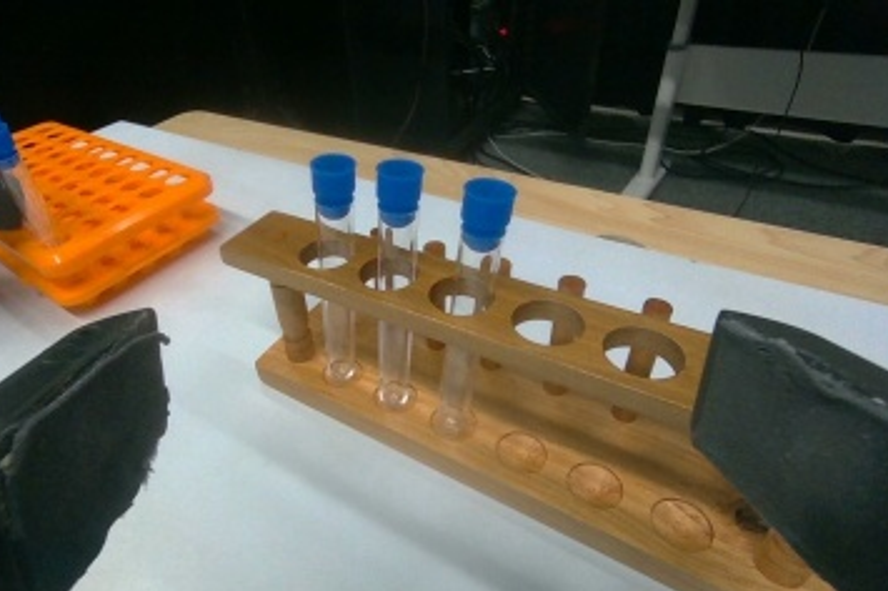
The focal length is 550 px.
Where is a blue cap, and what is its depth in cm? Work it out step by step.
Location: (401, 171)
Endpoints: (398, 159), (398, 226)
Apparent size = 226 - 159 = 67 px
True size ≈ 2.3 cm
Distance from the camera = focal length × true size / apparent size = 550 × 2.3 / 67 = 18.9 cm
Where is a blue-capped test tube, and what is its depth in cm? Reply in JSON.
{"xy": [489, 199], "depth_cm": 16.1}
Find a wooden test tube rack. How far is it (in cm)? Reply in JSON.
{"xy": [576, 452], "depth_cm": 21.7}
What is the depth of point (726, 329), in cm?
7.8
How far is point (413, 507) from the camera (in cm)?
22.2
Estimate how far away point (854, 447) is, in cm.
6.1
